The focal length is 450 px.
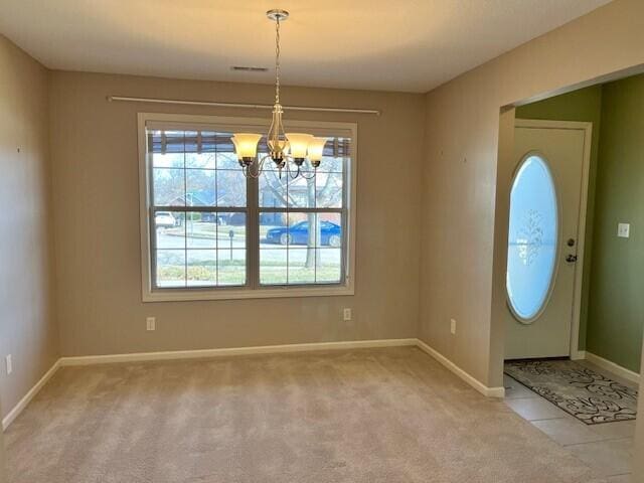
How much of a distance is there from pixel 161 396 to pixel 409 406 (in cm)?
179

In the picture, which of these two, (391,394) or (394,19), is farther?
(391,394)

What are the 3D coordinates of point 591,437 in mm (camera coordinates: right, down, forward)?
(1666, 1211, 2785)

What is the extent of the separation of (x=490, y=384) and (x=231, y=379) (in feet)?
6.55

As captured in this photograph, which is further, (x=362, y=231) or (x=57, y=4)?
(x=362, y=231)

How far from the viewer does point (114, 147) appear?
3.80 metres

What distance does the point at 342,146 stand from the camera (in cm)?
423

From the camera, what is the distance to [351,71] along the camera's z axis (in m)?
3.64

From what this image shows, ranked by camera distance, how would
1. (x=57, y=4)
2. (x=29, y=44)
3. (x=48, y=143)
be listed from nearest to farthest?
1. (x=57, y=4)
2. (x=29, y=44)
3. (x=48, y=143)

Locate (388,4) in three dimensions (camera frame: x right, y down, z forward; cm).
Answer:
(36, -127, 241)

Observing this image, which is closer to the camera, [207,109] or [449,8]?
[449,8]

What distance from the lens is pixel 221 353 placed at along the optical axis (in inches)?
163

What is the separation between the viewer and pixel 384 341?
4.50 metres

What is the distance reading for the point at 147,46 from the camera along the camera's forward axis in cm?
309

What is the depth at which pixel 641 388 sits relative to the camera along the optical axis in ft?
7.11

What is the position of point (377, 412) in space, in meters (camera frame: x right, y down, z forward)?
(0.38, 1.17, 3.08)

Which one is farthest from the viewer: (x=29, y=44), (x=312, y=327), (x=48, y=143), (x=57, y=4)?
(x=312, y=327)

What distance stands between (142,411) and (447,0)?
10.3 ft

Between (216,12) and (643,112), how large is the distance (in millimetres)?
3344

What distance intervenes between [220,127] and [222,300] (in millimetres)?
1554

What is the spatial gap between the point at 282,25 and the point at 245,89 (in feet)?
4.48

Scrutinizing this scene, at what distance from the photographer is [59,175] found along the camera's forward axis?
3.73 m

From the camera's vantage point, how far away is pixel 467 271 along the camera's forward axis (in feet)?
12.0
